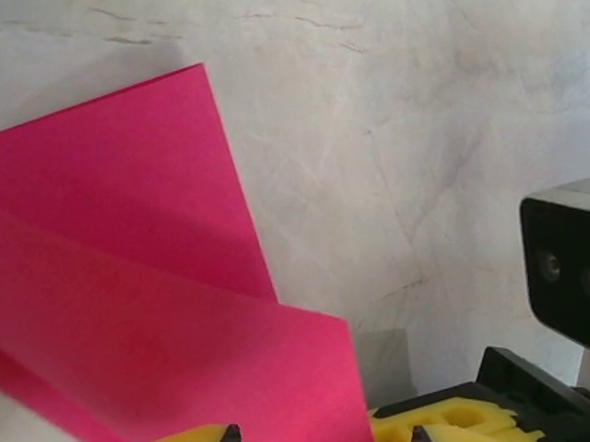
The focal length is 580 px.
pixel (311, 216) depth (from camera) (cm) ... 16
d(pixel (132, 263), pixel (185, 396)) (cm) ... 3
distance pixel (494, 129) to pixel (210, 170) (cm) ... 15
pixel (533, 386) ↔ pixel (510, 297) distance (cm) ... 9
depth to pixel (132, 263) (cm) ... 11
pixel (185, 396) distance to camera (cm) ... 12
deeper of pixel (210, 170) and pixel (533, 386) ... pixel (533, 386)
